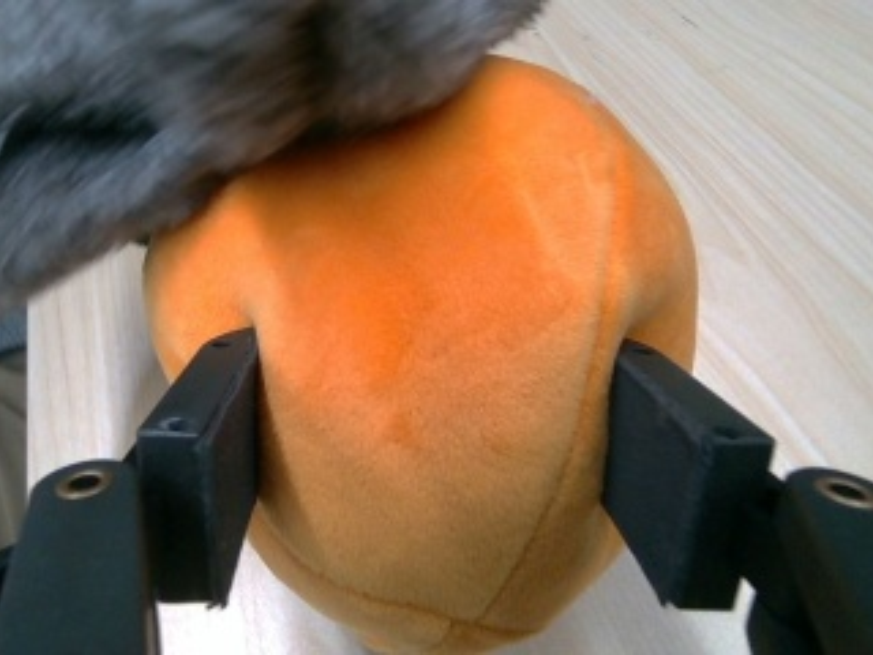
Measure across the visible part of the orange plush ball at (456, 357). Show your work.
Actual span ~ 7.9 cm
Opposite edges: (349, 143), (576, 597)
Apparent span = sqrt((576 - 349)**2 + (597 - 143)**2) = 508 px
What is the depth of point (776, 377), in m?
0.191
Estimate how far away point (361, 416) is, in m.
0.081
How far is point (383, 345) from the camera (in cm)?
8.3
